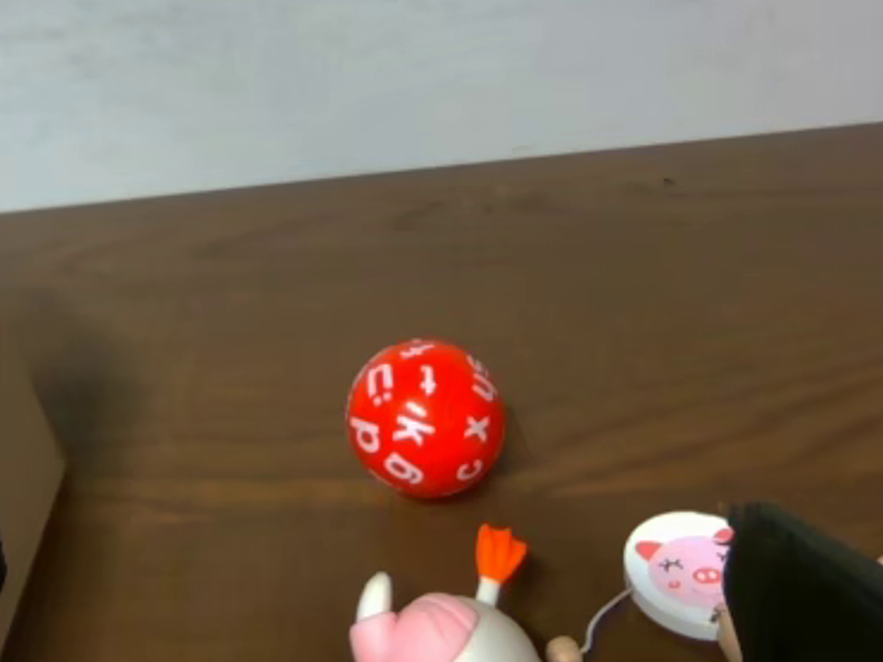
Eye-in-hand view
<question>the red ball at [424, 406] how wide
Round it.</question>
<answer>approximately 6 cm</answer>
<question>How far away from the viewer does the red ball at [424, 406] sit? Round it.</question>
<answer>approximately 28 cm</answer>
